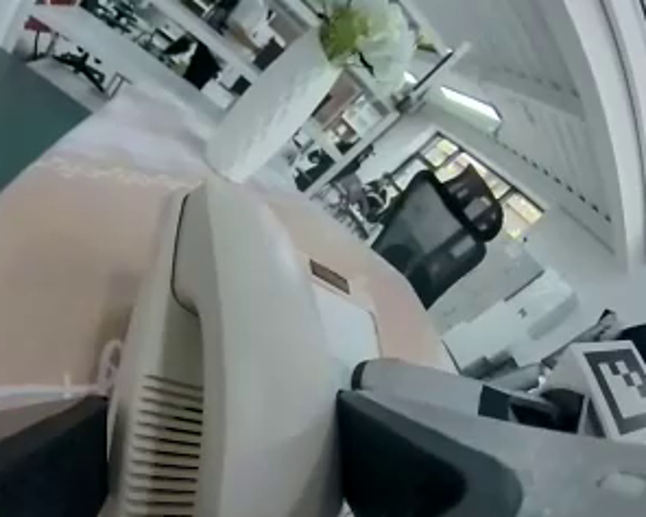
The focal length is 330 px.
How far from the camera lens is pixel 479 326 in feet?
11.784

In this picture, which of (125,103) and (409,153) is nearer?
(125,103)

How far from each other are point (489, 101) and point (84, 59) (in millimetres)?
4441

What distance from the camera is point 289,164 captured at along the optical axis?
92.34 inches

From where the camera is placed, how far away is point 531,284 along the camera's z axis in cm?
340.8

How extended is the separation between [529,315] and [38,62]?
4602 mm

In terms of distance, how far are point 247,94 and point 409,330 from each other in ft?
1.404

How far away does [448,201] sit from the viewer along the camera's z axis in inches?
48.75

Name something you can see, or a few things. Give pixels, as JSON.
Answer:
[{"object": "handset", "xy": [223, 369]}]

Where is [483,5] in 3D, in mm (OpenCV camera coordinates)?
(1514, -2085, 2385)

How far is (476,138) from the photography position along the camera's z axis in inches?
201.38

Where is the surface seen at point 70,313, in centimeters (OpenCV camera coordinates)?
(-11.4, 2.8, 12.3)

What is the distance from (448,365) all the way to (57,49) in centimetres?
316.6

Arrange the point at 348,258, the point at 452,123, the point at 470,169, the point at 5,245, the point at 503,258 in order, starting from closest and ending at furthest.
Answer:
1. the point at 5,245
2. the point at 348,258
3. the point at 470,169
4. the point at 503,258
5. the point at 452,123

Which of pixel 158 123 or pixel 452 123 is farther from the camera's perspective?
pixel 452 123

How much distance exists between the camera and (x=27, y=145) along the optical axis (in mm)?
881

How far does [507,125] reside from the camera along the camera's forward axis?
13.508 ft

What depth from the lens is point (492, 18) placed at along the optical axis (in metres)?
2.467
